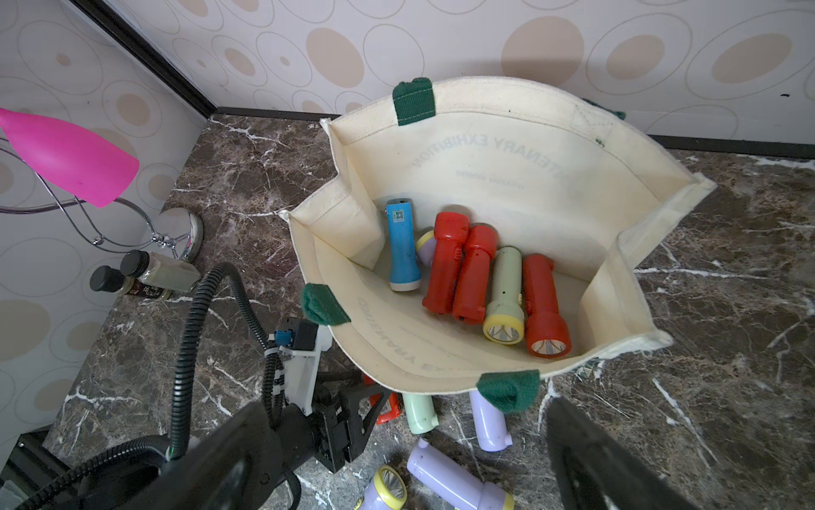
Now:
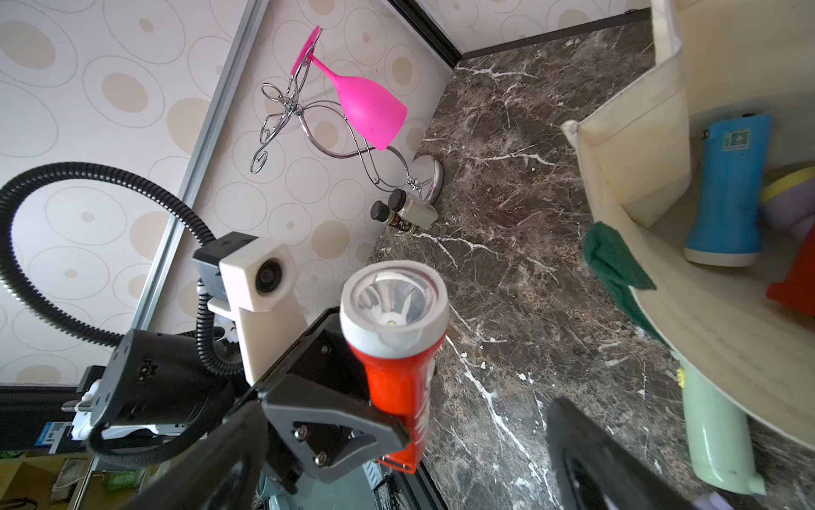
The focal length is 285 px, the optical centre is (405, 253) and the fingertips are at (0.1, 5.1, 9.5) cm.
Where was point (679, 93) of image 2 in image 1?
[350, 195]
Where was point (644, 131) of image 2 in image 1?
[338, 215]
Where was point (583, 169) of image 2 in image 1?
[299, 243]
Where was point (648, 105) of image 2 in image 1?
[334, 201]
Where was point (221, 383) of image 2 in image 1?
out of view
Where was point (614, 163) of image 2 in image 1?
[327, 235]
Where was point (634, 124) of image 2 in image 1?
[330, 212]
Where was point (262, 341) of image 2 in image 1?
out of view
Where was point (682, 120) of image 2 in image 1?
[362, 207]
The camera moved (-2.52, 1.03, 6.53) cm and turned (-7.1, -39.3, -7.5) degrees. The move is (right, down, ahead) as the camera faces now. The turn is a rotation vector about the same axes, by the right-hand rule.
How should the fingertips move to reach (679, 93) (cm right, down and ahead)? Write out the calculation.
Match in image 1: (350, 195)
Lens distortion: small
Without the rotation = (350, 195) rotated by (7.1, 39.3, 7.5) degrees = (574, 152)
Shift in x = 574 - 679 = -105 px
Pixels from centre = 574 - 405 = 169 px
Depth = (focal length * move right - pixels from centre * move ahead) / shift = (285 * (-2.52) - 169 * 6.53) / (-105) = (-718.2 - 1103.57) / (-105) = -1821.77 / (-105) = 17.4 cm
Right of the camera ~ 16.7 cm
Down from the camera ~ -9.1 cm
Offset = (right, down, depth) - fingertips = (16.7, -9.1, 17.4) - (0.1, 5.1, 9.5) = (16.6, -14.2, 7.9) cm
Between the fingers? no
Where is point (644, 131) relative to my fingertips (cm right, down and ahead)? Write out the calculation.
Match in image 1: (338, 215)
Lens distortion: small
Without the rotation = (338, 215) rotated by (7.1, 39.3, 7.5) degrees = (554, 176)
Shift in x = 554 - 644 = -90 px
Pixels from centre = 554 - 405 = 149 px
Depth = (focal length * move right - pixels from centre * move ahead) / shift = (285 * (-2.52) - 149 * 6.53) / (-90) = (-718.2 - 972.97) / (-90) = -1691.17 / (-90) = 18.8 cm
Right of the camera ~ 15.7 cm
Down from the camera ~ -7.5 cm
Offset = (right, down, depth) - fingertips = (15.7, -7.5, 18.8) - (0.1, 5.1, 9.5) = (15.6, -12.6, 9.3) cm
Between the fingers? no
